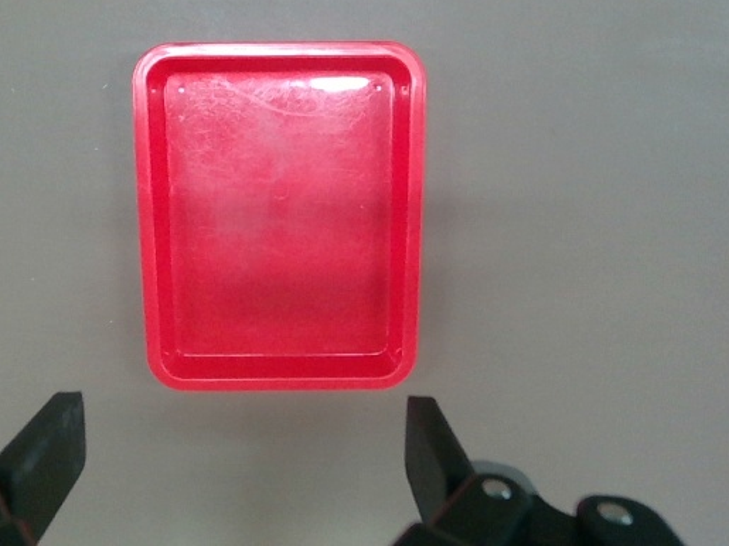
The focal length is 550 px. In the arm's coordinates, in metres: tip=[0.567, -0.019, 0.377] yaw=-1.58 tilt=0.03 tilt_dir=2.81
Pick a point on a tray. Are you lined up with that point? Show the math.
Tray: at (276, 222)
Where the gripper would land: (275, 215)
Error right in the image ≈ 0.001 m
Error up in the image ≈ -0.007 m
Image right, in the arm's axes = (cos(yaw), sin(yaw)) = (cos(-1.58), sin(-1.58)) = (-0.009, -1.000)
Image up, in the arm's axes = (-sin(yaw), cos(yaw)) = (1.000, -0.009)
Move = error right · image right + error up · image up = 0.001 · (-0.009, -1.000) + (-0.007) · (1.000, -0.009) = (-0.007, -0.001) m
New position = tip + move = (0.567, -0.019) + (-0.007, -0.001) = (0.560, -0.020) m
Length of the move = √((-0.007)² + (-0.001)²) = 0.007 m
Lined up (within 0.02 m)? 0.007 < 0.02, so yes
